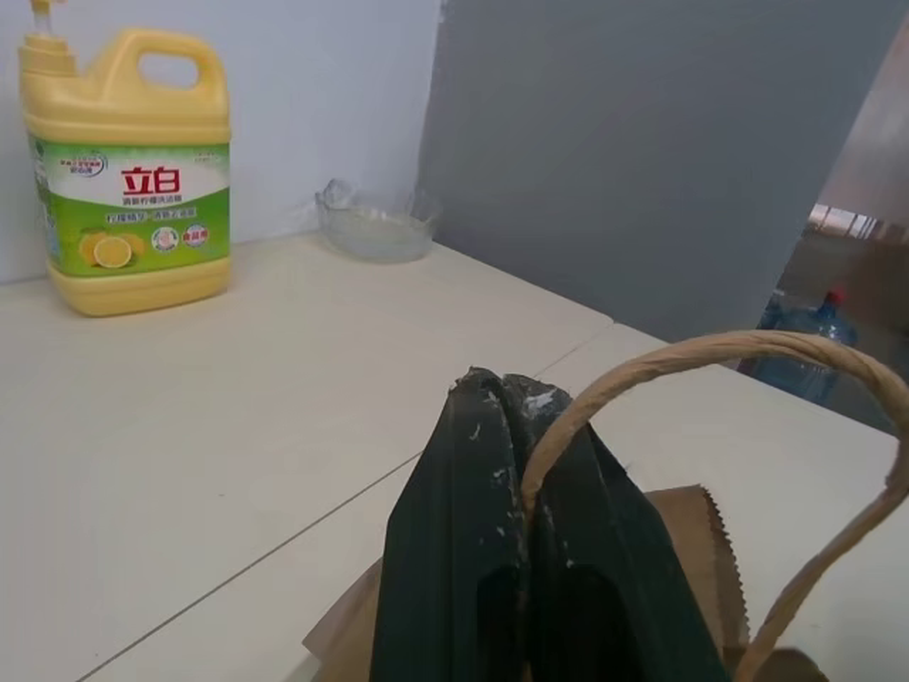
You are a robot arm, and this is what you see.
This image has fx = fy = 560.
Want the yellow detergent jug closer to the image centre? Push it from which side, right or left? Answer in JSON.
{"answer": "left"}

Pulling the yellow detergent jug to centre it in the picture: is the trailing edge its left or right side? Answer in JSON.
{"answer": "left"}

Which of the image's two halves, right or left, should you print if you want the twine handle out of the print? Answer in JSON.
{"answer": "left"}

